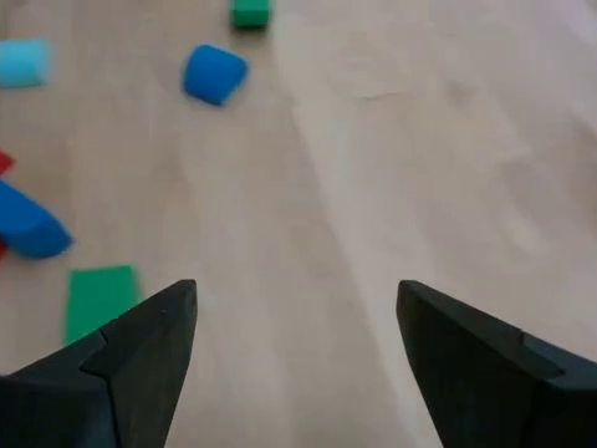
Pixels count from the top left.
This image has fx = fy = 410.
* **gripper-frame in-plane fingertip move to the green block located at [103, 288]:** left: 0.079 metres, then down: 0.033 metres
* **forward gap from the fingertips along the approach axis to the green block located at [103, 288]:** 0.062 metres
